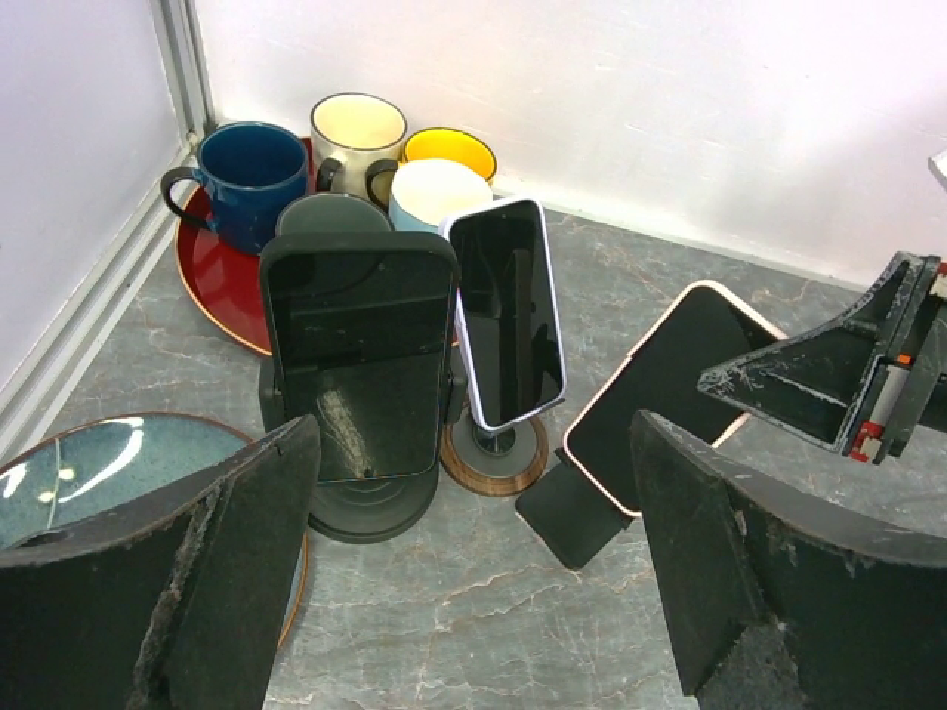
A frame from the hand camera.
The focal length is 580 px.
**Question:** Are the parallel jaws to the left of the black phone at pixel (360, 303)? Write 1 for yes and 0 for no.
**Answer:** 0

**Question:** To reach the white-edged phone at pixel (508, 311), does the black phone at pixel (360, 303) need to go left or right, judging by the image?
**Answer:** Right

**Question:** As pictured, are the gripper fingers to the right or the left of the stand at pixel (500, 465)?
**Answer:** Left

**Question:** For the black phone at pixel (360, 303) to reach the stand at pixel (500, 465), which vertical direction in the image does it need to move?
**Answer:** Down

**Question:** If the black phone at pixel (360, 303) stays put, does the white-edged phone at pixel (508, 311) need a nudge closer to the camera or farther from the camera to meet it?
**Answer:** Closer

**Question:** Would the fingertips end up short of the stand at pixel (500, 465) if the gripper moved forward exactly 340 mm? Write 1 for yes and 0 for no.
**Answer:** 0

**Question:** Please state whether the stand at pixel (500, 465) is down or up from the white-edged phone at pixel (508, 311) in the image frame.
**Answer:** Down

